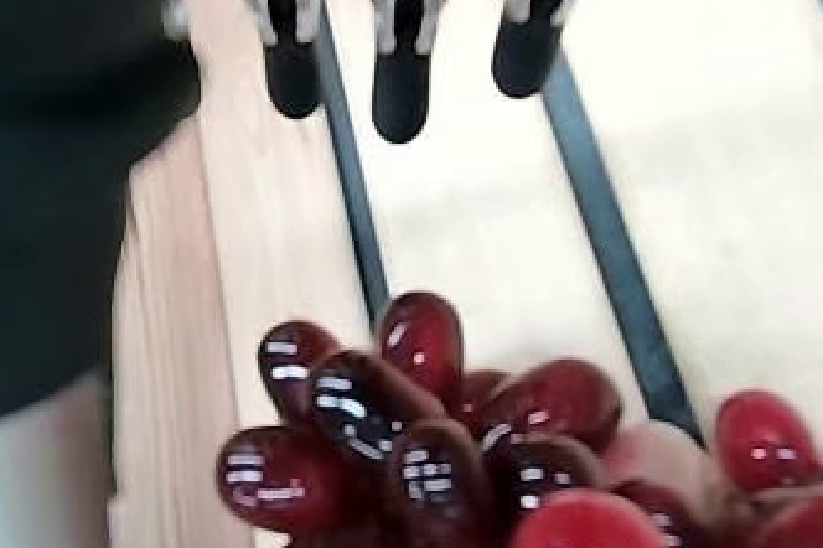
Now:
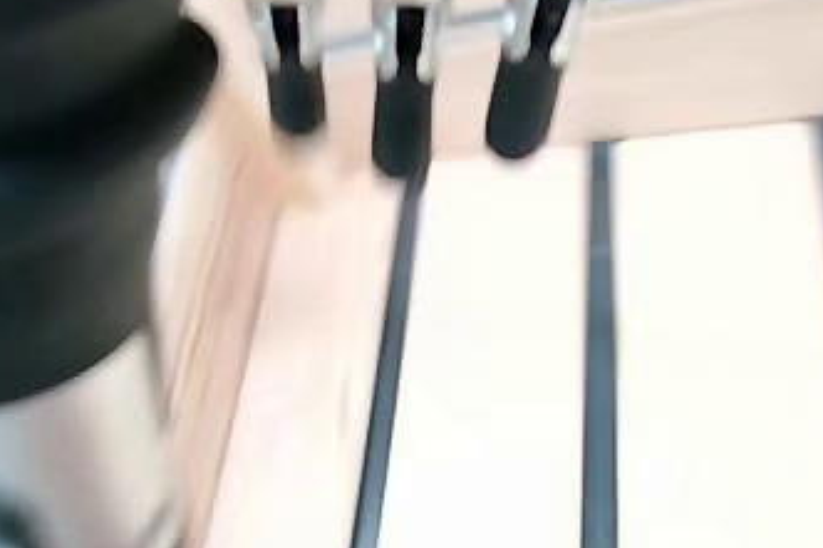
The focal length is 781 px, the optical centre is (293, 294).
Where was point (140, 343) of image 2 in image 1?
on the gripper
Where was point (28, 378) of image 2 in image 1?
on the gripper
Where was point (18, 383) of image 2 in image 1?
on the gripper
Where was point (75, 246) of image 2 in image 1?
on the gripper
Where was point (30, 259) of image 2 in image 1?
on the gripper
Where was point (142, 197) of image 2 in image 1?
on the gripper
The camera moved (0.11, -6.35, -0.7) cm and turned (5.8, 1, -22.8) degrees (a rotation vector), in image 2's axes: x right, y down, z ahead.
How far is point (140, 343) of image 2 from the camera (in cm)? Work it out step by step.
Same point in image 1: it moves with the camera, so can't triangulate
Depth by eye ≈ 7.9 cm
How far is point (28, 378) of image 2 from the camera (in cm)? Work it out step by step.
Same point in image 1: it moves with the camera, so can't triangulate
Depth by eye ≈ 6.9 cm
